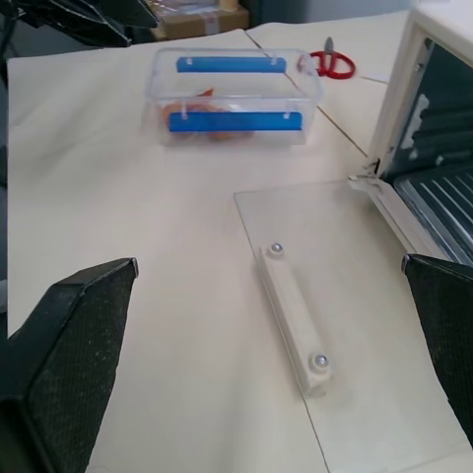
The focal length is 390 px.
Give the true size of the container seen at x=218, y=107 along its longest axis. Tell me briefly.

Estimated 196 mm.

What does the container seen at x=218, y=107 measure across? Tell me briefly.

Around 119 mm across.

